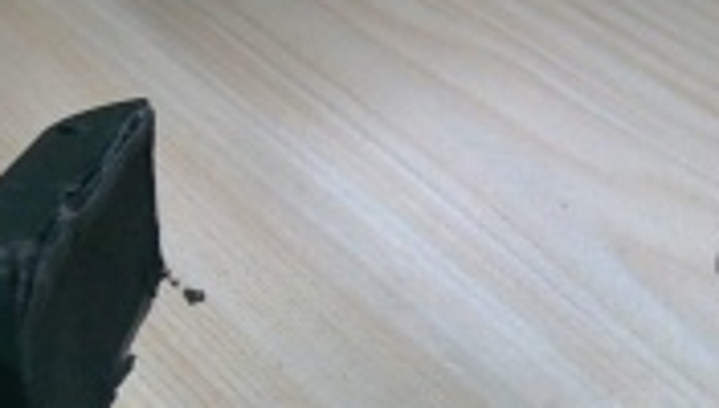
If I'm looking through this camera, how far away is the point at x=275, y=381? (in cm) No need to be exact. The depth is 21 cm.
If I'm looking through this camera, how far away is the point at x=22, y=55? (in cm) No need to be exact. The depth is 26 cm.
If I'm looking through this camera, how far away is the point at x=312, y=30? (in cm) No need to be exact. The depth is 26 cm.
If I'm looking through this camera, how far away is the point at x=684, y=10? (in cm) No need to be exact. The depth is 26 cm.
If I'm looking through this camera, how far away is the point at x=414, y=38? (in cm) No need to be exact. The depth is 25 cm.
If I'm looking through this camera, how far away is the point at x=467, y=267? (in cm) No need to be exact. The depth is 22 cm.
